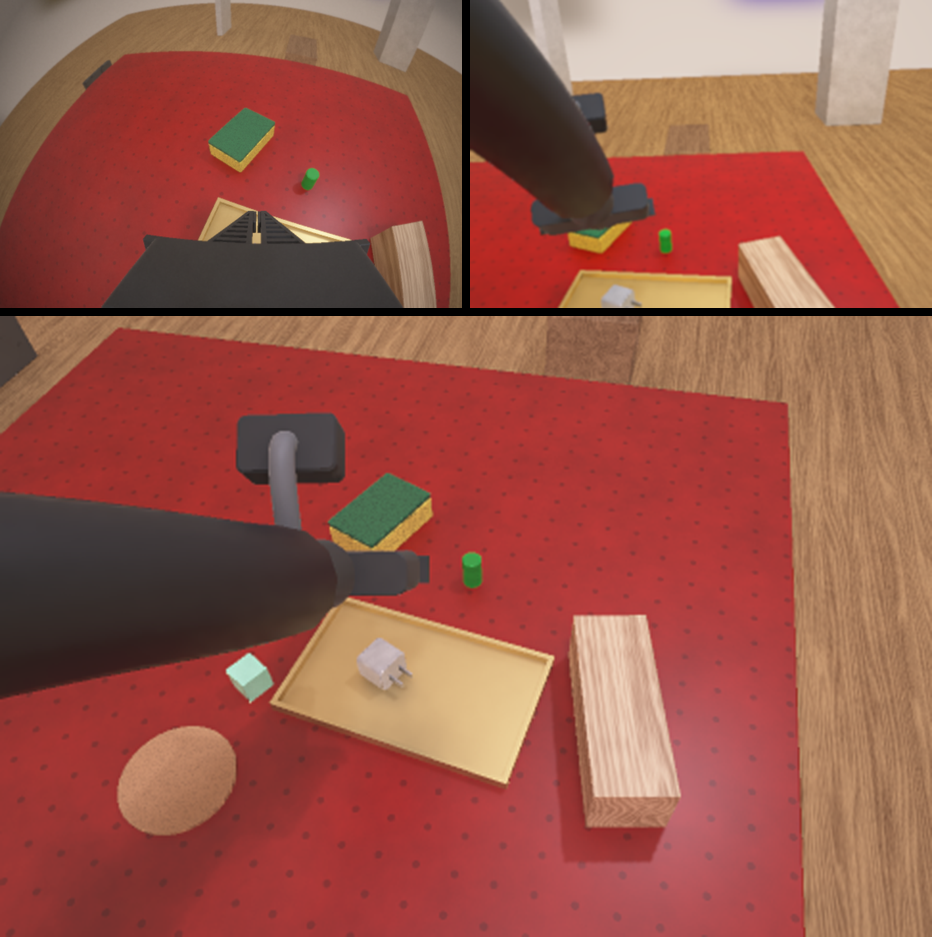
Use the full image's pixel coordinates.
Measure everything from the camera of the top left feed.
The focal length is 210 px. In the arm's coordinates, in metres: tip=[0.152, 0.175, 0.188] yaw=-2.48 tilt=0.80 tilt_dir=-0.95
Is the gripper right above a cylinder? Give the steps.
Cylinder: at (310, 178)
Where the gripper would land if it went straight down: (252, 245)
Error right in the picture ≈ 0.074 m
Error up in the picture ≈ 0.084 m
Picture right, in the arm's axes = (cos(yaw), sin(yaw)) = (cos(-2.48), sin(-2.48)) = (-0.789, -0.614)
Picture up, in the arm's axes = (-sin(yaw), cos(yaw)) = (0.614, -0.789)
Move = error right × picture right + error up × picture up = 0.074 × (-0.789, -0.614) + 0.084 × (0.614, -0.789) = (-0.007, -0.112) m
Goal = tip + move = (0.152, 0.175) + (-0.007, -0.112) = (0.145, 0.063) m
Length of the move = √((-0.007)² + (-0.112)²) = 0.112 m
Lined up (within 0.02 m)? 0.112 ≥ 0.02, so no
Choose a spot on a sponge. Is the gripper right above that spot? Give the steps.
Sponge: at (241, 138)
Where the gripper would land if it went straight down: (252, 245)
Error right in the picture ≈ -0.021 m
Error up in the picture ≈ 0.148 m
Picture right, in the arm's axes = (cos(yaw), sin(yaw)) = (cos(-2.48), sin(-2.48)) = (-0.789, -0.614)
Picture up, in the arm's axes = (-sin(yaw), cos(yaw)) = (0.614, -0.789)
Move = error right × picture right + error up × picture up = -0.021 × (-0.789, -0.614) + 0.148 × (0.614, -0.789) = (0.107, -0.104) m
Goal = tip + move = (0.152, 0.175) + (0.107, -0.104) = (0.259, 0.071) m
Length of the move = √(0.107² + (-0.104)²) = 0.149 m
Lined up (within 0.02 m)? 0.149 ≥ 0.02, so no
